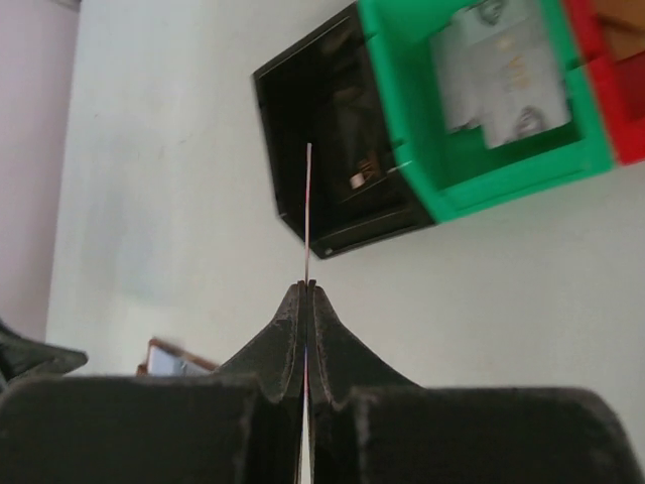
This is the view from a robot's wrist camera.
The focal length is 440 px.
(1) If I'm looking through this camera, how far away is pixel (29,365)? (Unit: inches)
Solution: Roughly 19.0 in
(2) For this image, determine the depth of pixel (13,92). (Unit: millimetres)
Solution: Roughly 765 mm
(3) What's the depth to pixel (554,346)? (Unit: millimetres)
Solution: Roughly 320 mm
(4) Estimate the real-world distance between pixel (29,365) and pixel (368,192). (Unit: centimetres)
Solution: Roughly 42.8 cm
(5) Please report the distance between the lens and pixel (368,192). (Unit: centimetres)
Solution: Roughly 39.1 cm
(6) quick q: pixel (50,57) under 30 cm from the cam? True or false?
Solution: False
